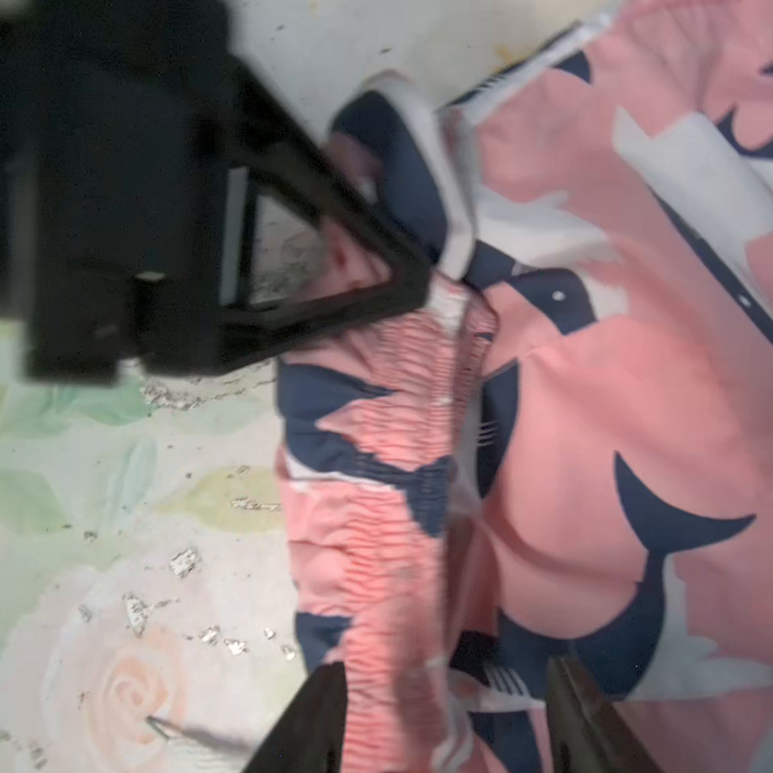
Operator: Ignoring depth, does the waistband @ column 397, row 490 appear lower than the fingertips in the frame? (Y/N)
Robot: N
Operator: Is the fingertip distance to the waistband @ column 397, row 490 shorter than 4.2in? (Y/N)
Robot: Y
